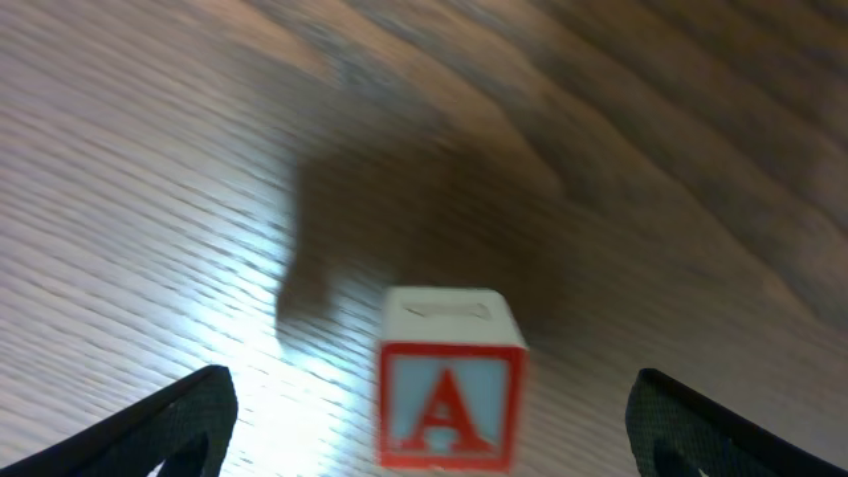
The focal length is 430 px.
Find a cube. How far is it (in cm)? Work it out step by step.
Location: (452, 346)
Edge pixels: (379, 376), (521, 381)
Apparent span = √((521 − 379)² + (381 − 376)²) = 142 px
Real span ≈ 2.8 cm
Depth = focal length × real span / apparent span = 430 × 2.8 / 142 = 8.5 cm
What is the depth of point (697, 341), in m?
0.12
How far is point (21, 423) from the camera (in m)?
0.12
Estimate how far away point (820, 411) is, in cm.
12.1
